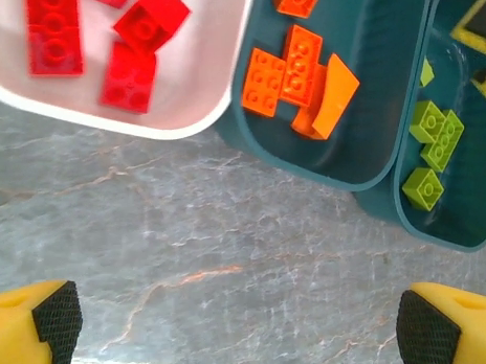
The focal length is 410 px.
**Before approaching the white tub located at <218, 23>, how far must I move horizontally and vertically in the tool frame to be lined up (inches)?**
Left: 0.6 in, up: 1.0 in

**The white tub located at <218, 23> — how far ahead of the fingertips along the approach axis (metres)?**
Around 0.239 m

